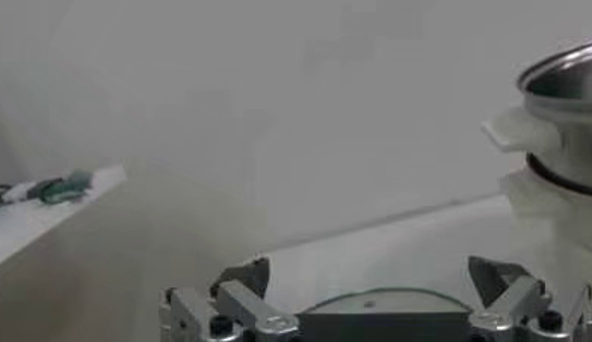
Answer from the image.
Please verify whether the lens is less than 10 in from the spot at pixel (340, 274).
No.

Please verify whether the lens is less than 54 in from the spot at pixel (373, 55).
Yes.

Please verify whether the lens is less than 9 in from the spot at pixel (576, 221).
No.

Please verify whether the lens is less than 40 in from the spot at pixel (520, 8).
Yes.

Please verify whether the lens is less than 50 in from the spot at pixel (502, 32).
Yes.

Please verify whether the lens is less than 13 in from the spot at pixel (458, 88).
No.

